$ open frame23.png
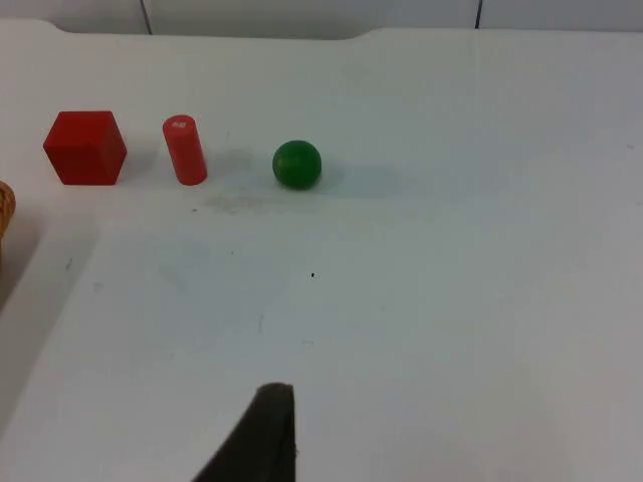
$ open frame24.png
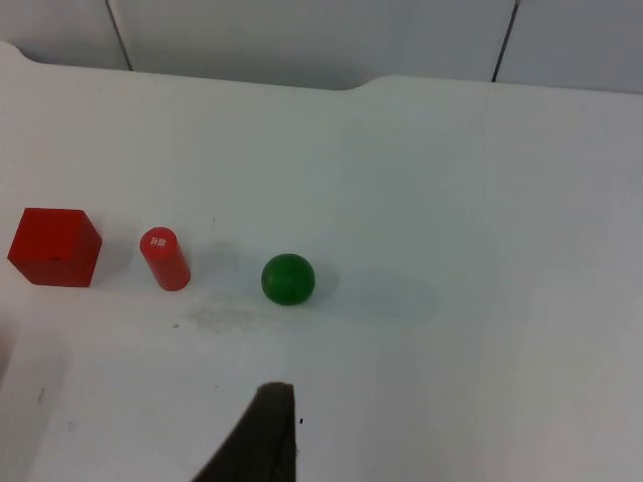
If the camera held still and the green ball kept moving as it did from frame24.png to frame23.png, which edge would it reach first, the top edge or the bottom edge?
The top edge.
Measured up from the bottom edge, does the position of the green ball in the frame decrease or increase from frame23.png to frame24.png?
Decrease.
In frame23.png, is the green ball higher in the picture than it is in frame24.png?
Yes.
